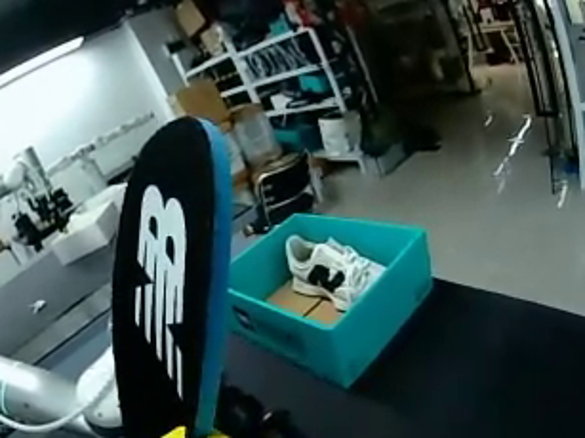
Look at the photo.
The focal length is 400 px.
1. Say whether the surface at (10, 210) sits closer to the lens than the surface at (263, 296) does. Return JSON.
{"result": false}
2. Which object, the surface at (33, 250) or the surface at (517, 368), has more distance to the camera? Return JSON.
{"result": "surface at (33, 250)"}
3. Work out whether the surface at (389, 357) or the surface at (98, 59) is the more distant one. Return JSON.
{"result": "surface at (98, 59)"}
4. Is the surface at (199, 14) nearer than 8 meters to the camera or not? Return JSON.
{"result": true}
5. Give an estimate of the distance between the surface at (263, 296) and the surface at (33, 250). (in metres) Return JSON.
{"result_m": 3.37}
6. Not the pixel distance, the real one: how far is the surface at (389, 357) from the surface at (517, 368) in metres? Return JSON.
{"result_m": 0.23}
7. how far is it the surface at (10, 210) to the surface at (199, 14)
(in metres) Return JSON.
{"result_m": 3.13}
